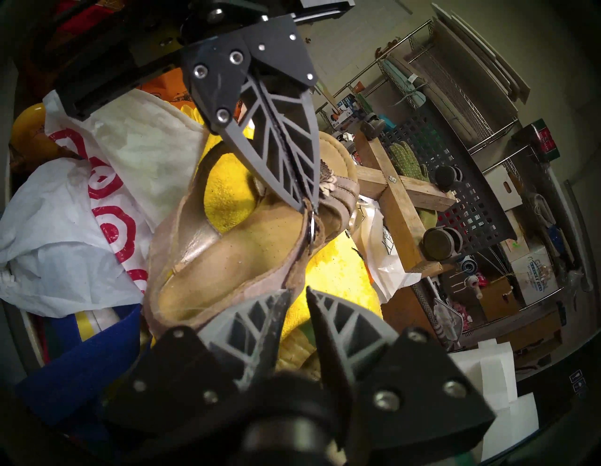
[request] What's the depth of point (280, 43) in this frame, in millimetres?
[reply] That's 102 millimetres.
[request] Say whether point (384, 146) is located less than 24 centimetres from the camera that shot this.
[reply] No
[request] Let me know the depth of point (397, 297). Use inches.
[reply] It's 64 inches away.
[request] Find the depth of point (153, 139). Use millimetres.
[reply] It's roughly 169 millimetres from the lens.
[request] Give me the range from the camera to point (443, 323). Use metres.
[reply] Estimated at 1.46 metres.
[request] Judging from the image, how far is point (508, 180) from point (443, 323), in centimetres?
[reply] I get 117 centimetres.
